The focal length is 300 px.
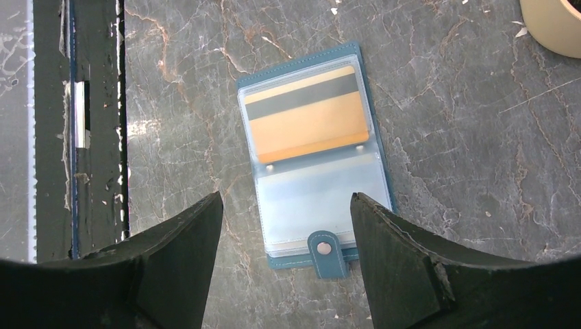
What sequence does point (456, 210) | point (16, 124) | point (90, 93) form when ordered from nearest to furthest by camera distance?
1. point (456, 210)
2. point (90, 93)
3. point (16, 124)

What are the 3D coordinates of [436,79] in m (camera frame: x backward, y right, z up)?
(-0.208, 0.104, 0.061)

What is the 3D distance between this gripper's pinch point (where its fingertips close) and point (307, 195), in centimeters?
7.0

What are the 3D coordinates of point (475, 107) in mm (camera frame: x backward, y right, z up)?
(-200, 127, 39)

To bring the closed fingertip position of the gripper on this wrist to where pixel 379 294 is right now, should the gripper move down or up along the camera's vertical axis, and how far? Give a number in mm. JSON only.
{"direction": "down", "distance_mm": 29}

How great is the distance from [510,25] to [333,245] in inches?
7.41

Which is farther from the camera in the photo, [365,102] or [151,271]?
[365,102]

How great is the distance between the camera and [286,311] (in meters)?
0.232

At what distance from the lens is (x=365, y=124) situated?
0.208m

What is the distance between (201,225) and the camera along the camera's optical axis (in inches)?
4.41

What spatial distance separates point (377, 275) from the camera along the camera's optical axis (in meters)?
0.105

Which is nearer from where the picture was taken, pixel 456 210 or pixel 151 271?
pixel 151 271

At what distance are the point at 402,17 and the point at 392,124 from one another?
8.0cm

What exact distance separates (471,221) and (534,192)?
0.042 meters

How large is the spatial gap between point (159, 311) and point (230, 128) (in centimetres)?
19.1

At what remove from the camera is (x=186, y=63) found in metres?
0.270

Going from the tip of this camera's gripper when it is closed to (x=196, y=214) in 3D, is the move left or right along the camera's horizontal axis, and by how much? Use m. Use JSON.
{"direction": "left", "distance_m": 0.033}

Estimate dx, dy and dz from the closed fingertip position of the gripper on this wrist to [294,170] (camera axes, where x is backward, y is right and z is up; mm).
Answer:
(-73, 6, 13)

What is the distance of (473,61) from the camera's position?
0.662ft

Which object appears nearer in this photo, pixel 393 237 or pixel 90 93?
pixel 393 237

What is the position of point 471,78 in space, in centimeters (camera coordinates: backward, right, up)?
(-20.2, 12.5, 6.0)

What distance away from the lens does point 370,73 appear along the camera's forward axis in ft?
0.728

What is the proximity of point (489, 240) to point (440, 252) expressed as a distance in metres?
0.155

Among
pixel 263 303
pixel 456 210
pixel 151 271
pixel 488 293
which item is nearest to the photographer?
pixel 488 293

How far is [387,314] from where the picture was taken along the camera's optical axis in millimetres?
96

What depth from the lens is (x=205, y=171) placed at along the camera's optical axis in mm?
259

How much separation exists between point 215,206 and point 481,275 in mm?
105
